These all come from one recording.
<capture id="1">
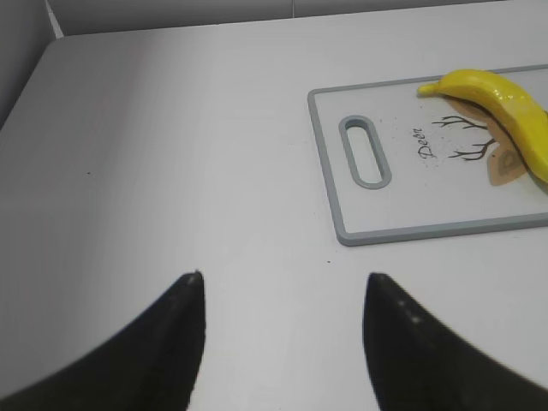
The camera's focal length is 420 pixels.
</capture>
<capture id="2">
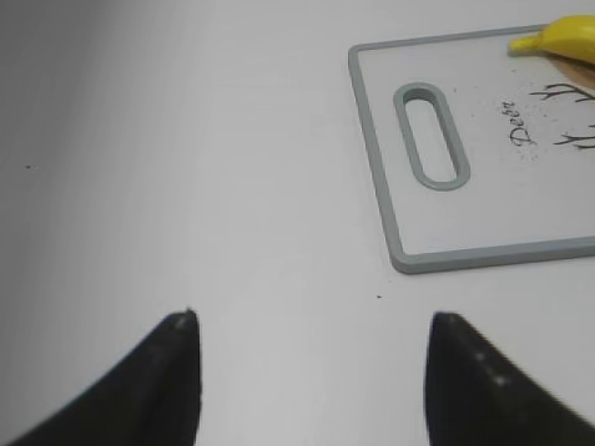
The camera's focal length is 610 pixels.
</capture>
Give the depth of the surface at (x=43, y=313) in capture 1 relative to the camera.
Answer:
Along the camera's viewing axis, the surface at (x=43, y=313) in capture 1 is 365 millimeters out.
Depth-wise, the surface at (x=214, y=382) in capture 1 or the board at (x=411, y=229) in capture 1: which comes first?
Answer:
Out of the surface at (x=214, y=382) in capture 1 and the board at (x=411, y=229) in capture 1, closest to the camera is the surface at (x=214, y=382) in capture 1.
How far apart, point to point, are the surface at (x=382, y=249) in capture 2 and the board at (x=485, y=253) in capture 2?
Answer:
The board at (x=485, y=253) in capture 2 lies at a distance from the surface at (x=382, y=249) in capture 2 of about 64 millimeters.
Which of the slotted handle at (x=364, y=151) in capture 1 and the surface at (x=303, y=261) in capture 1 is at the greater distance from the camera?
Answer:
Given the slotted handle at (x=364, y=151) in capture 1 and the surface at (x=303, y=261) in capture 1, the farther one from the lens is the slotted handle at (x=364, y=151) in capture 1.
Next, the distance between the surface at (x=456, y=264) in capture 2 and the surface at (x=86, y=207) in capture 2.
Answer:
The estimated distance from the surface at (x=86, y=207) in capture 2 to the surface at (x=456, y=264) in capture 2 is 259 millimeters.
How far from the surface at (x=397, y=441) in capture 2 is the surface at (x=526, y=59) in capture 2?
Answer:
The direct distance between the surface at (x=526, y=59) in capture 2 and the surface at (x=397, y=441) in capture 2 works out to 325 millimeters.
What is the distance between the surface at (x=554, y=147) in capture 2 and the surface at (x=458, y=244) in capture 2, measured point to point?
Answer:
As the crow flies, the surface at (x=554, y=147) in capture 2 to the surface at (x=458, y=244) in capture 2 is 113 millimeters.
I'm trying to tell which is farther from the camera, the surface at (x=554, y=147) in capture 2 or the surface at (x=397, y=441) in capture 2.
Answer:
Between the surface at (x=554, y=147) in capture 2 and the surface at (x=397, y=441) in capture 2, the object deeper in the scene is the surface at (x=554, y=147) in capture 2.
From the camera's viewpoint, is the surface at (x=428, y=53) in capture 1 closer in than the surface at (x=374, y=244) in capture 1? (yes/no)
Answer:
No.
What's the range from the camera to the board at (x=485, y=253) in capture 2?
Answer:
From where the picture was taken, the board at (x=485, y=253) in capture 2 is about 384 millimeters away.
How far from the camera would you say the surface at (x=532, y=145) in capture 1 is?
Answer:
The range from the camera to the surface at (x=532, y=145) in capture 1 is 410 millimeters.
